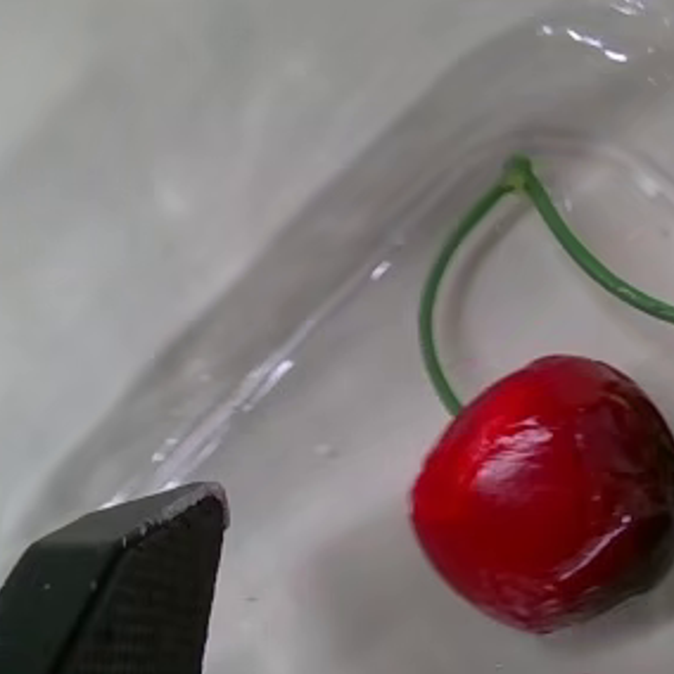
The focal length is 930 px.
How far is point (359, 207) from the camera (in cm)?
13.0
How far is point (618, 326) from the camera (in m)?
0.124
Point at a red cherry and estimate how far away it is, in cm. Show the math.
Pixel: (549, 494)
Edges: (427, 557), (669, 436)
Size in the image = sqrt((669 - 427)^2 + (557 - 436)^2) = 271 px
True size: about 3.1 cm
Distance = focal length * true size / size in the image = 930 * 3.1 / 271 = 10.6 cm
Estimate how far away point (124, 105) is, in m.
0.135
